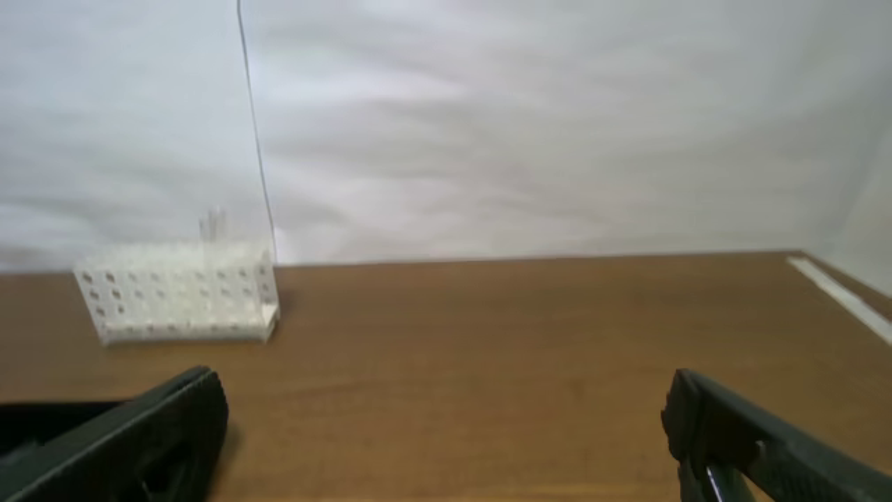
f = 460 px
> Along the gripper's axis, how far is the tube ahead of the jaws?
34.2 centimetres.
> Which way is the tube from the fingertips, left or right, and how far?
Left by 24.3 centimetres.
